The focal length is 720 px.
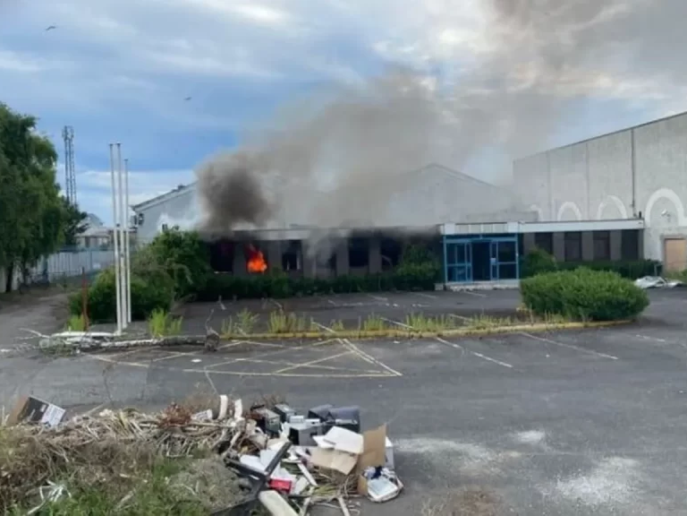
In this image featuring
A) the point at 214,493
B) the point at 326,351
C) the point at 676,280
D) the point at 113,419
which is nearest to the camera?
the point at 214,493

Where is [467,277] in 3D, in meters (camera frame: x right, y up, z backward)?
(5.96, -0.93, -34.27)

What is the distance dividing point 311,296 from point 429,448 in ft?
79.6

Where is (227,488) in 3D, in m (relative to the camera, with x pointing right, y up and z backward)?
(-0.90, -1.79, -5.59)

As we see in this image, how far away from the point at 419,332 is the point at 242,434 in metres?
10.6

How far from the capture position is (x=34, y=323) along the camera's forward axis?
22.3m

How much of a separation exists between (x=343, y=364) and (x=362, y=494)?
7.09 m

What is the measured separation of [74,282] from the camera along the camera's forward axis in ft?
152

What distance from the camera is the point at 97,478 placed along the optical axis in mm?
5527

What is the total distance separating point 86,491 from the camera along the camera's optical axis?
17.8 feet

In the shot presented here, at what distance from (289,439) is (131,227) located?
2509 cm

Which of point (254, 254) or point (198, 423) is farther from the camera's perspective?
point (254, 254)

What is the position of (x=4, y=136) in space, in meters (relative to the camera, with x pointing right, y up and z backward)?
(-13.49, 4.83, -28.85)

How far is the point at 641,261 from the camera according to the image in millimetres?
35157

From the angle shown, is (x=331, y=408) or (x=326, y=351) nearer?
(x=331, y=408)

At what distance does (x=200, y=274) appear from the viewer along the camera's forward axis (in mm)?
30214

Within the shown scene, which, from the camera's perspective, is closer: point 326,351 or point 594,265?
point 326,351

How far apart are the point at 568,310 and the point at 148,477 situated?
47.3 feet

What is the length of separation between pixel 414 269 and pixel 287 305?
311 inches

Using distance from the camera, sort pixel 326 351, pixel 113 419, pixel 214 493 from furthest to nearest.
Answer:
pixel 326 351 → pixel 113 419 → pixel 214 493

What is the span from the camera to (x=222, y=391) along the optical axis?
10.9 metres

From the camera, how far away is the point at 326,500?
19.8ft

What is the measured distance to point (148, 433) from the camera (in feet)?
20.7
